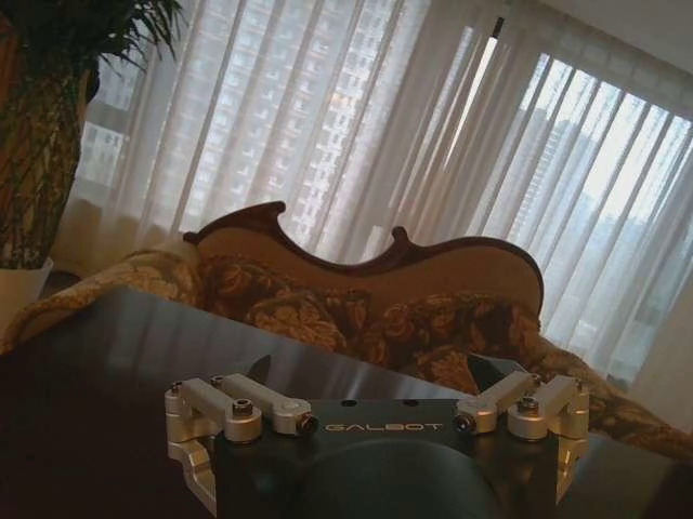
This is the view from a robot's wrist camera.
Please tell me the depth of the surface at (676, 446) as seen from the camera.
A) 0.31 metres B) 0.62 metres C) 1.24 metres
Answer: C
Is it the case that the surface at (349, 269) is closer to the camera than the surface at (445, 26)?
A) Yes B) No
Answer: A
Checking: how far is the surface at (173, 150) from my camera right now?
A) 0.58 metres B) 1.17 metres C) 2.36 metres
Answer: C
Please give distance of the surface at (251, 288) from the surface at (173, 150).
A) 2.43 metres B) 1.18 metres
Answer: B
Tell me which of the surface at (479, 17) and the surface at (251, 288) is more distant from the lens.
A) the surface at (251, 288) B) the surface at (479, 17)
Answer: B
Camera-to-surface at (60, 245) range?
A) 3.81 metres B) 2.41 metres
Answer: B
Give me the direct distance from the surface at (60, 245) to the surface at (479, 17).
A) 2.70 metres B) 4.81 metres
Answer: A
